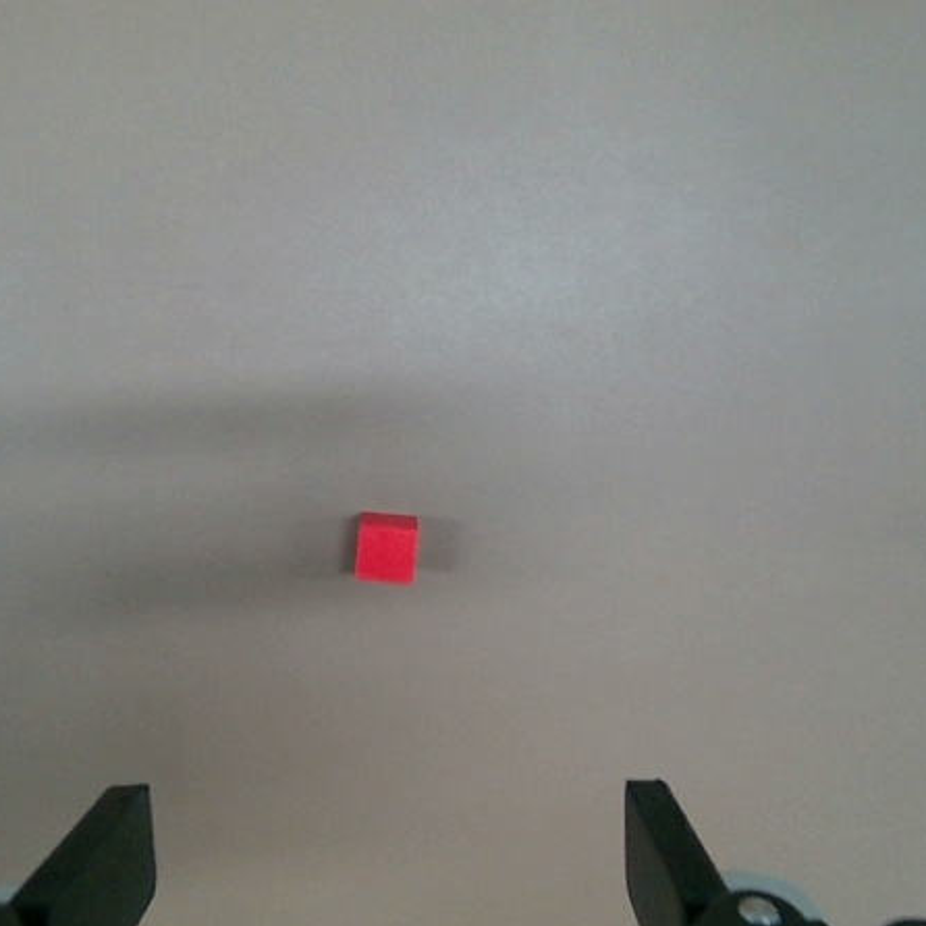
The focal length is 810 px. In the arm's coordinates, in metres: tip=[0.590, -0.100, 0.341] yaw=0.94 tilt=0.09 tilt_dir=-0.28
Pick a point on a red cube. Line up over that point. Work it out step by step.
Red cube: at (389, 538)
Where the gripper would land: (403, 484)
Gap right in the image: about -0.009 m
Gap up in the image: about -0.027 m
Image right, in the arm's axes = (cos(yaw), sin(yaw)) = (cos(0.94), sin(0.94)) = (0.590, 0.808)
Image up, in the arm's axes = (-sin(yaw), cos(yaw)) = (-0.808, 0.590)
Move = gap right * image right + gap up * image up = -0.009 * (0.590, 0.808) + (-0.027) * (-0.808, 0.590) = (0.017, -0.023) m
Target = tip + move = (0.590, -0.100) + (0.017, -0.023) = (0.607, -0.123) m
Distance to move = sqrt(0.017^2 + (-0.023)^2) = 0.029 m
Lined up before the move (within 0.02 m)? 0.029 >= 0.02, so no
